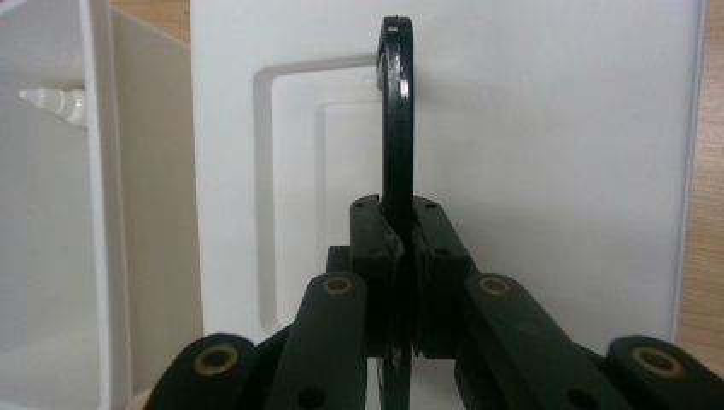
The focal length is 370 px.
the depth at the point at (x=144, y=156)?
Around 8.2 in.
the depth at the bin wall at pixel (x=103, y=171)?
Around 7.0 in.
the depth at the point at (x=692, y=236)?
Around 7.6 in.
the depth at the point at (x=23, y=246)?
Around 11.7 in.
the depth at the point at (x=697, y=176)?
Around 7.5 in.
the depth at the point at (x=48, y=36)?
Around 9.8 in.
